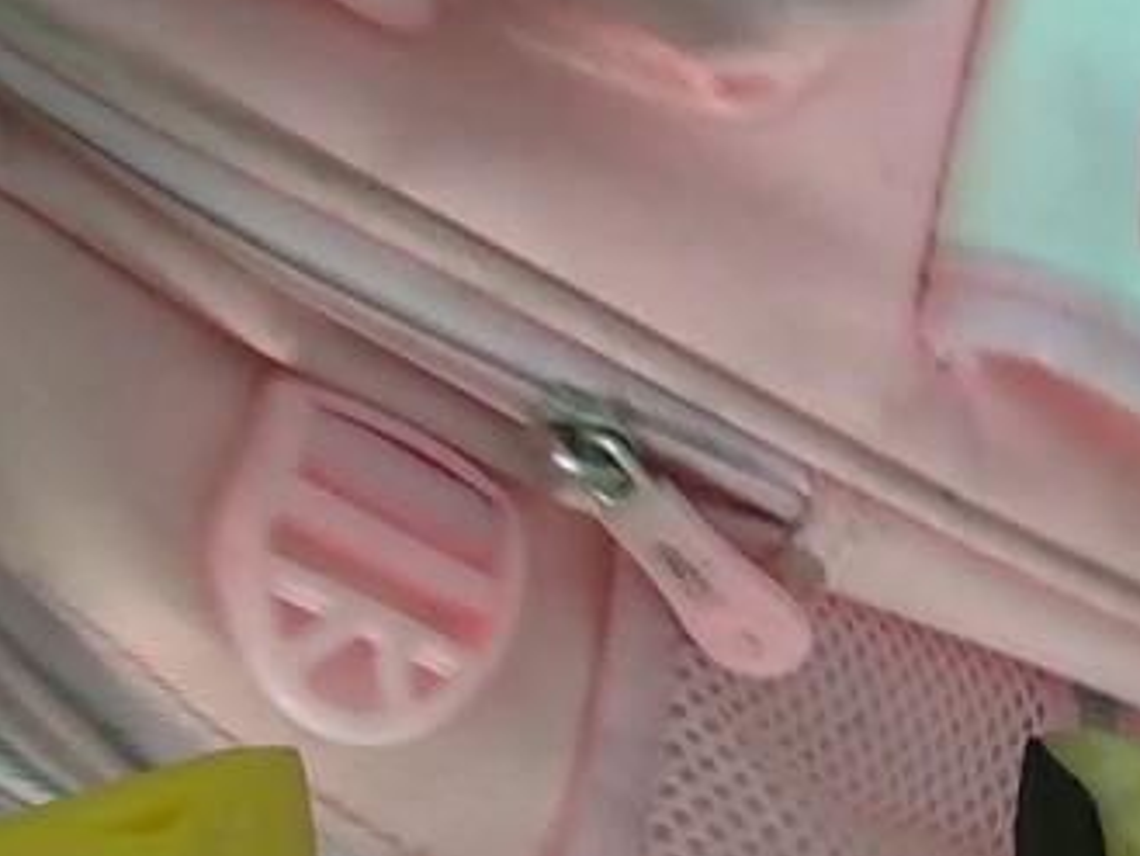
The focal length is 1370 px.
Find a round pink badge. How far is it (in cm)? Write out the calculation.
Position in the image: (372, 559)
Edge pixels: (216, 513), (506, 645)
Size in pixels = sqrt((506 - 216)**2 + (645 - 513)**2) = 319 px
Physical size ~ 3.3 cm
Depth = focal length * physical size / size in pixels = 1370 * 3.3 / 319 = 14.2 cm
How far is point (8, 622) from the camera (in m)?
0.13
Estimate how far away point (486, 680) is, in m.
0.15
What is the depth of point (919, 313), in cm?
16.6
